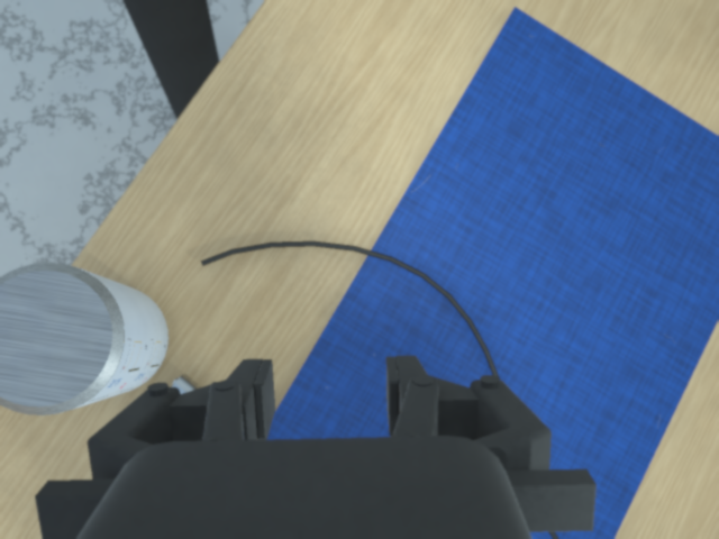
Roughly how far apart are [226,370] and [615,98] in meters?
0.327

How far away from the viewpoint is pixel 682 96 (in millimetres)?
460

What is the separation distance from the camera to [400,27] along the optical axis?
0.439 metres

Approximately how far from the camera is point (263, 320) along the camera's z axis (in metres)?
0.404

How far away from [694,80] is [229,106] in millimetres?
335

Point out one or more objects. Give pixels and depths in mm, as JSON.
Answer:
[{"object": "can", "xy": [73, 338], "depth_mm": 273}]

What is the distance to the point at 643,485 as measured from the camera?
42.4 cm

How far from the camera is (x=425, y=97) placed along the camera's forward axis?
435 millimetres

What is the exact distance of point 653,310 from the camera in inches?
17.15

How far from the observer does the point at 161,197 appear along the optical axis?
40.5 cm

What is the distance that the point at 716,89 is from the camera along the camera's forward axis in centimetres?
46.5

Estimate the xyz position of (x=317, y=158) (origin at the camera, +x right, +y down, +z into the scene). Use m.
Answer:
(-0.028, -0.073, 0.421)

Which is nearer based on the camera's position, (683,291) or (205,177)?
(205,177)

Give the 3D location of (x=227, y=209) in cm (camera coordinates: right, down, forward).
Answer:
(-8.5, -3.9, 40.9)

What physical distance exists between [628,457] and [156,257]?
335 mm

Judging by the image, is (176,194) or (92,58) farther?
(92,58)

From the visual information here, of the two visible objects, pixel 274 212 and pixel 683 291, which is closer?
pixel 274 212

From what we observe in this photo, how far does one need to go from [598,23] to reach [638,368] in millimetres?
248
